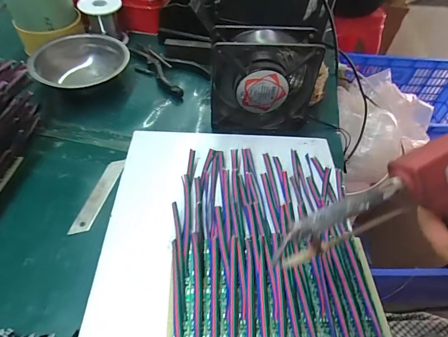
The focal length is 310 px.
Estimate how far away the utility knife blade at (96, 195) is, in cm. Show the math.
Endpoints: (118, 160), (77, 233)
True span ~ 9.0 cm
Apparent span = sqrt((118 - 77)**2 + (233 - 160)**2) = 84 px
Distance from the camera = focal length * true span / apparent span = 310 * 9.0 / 84 = 33.2 cm
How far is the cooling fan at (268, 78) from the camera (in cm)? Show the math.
Endpoints: (211, 59), (323, 59)
True span ~ 13.7 cm
Apparent span = 323 - 211 = 112 px
Distance from the camera = focal length * true span / apparent span = 310 * 13.7 / 112 = 37.9 cm
